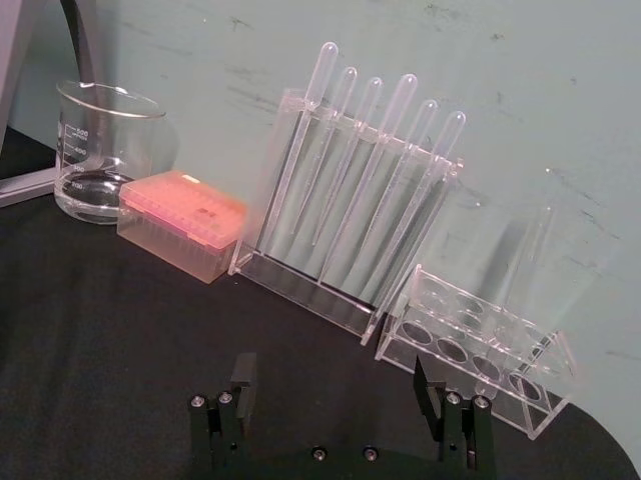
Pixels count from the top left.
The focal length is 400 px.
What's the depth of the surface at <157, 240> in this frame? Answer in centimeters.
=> The surface at <157, 240> sits about 37.8cm away.
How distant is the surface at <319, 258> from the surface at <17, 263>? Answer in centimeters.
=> Just about 27.4cm.
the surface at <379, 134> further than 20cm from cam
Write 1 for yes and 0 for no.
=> 1
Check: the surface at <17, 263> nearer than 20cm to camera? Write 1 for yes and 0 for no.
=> 0
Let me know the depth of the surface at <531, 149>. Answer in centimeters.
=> 34.3cm from the camera.
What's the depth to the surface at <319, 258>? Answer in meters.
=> Roughly 0.440m from the viewpoint.
